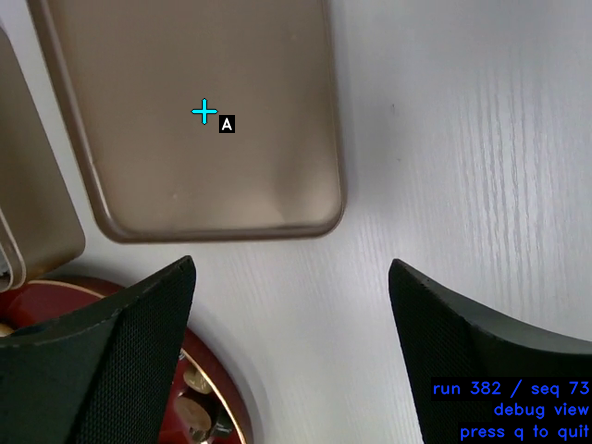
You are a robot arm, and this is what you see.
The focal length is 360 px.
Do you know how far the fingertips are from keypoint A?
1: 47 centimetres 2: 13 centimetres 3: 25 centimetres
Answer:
2
